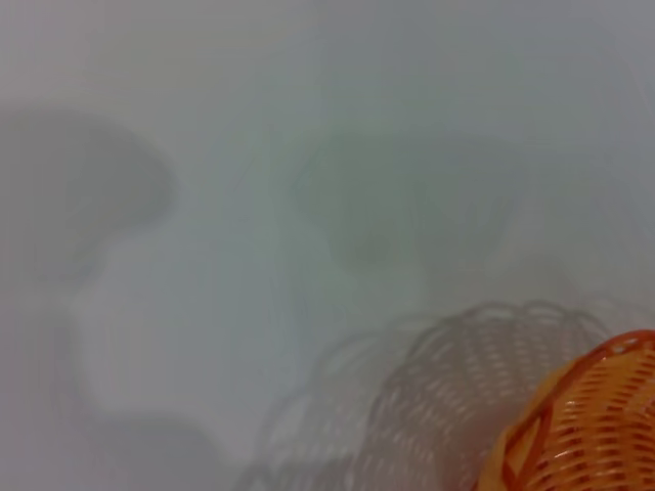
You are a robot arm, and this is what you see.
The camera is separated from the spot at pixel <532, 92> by 11.5 inches.
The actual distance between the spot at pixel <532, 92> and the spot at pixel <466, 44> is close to 1.7 inches.
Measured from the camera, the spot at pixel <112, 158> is 7.2 inches away.
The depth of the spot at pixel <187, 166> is 7.6 inches.
